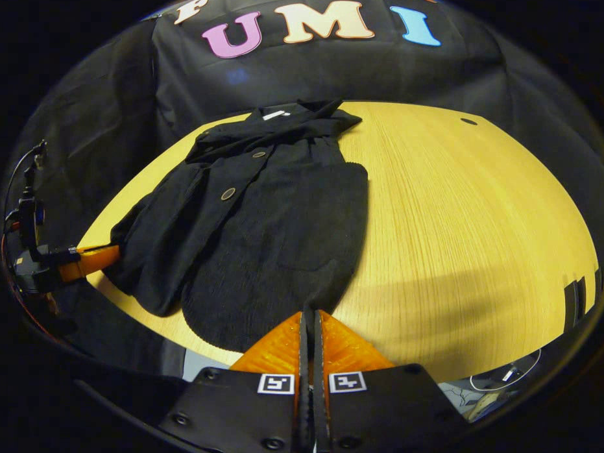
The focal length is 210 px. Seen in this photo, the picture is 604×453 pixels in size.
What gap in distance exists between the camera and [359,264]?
0.16 m

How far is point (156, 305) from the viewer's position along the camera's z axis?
0.15 m

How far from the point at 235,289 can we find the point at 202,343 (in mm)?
60

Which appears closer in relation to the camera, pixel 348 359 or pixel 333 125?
pixel 348 359

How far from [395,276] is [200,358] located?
170 mm

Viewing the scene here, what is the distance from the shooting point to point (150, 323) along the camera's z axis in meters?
0.15

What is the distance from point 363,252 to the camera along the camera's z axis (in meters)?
0.17

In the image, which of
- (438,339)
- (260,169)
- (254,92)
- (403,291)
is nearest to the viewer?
(438,339)

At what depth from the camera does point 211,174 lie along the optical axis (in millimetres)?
284

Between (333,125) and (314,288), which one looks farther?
(333,125)

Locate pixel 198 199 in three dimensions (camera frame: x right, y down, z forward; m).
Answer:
(-0.126, -0.040, 0.237)

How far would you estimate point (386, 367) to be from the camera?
0.07 meters

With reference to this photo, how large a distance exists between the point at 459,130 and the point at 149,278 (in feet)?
2.00

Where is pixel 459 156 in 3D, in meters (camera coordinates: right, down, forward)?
(0.241, -0.130, 0.249)

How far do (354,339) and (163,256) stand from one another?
191mm

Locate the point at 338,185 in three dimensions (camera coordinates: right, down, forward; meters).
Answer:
(0.039, -0.050, 0.223)

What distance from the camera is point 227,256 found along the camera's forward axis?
0.602 feet

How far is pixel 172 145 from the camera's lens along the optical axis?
2.963 feet

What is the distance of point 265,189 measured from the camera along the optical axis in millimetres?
241

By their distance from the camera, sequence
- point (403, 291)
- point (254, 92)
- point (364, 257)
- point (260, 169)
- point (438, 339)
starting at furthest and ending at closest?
point (254, 92) → point (260, 169) → point (364, 257) → point (403, 291) → point (438, 339)

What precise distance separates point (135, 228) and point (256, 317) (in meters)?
0.22

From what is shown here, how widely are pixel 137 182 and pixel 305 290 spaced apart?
527 millimetres

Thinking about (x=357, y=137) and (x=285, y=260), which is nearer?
(x=285, y=260)
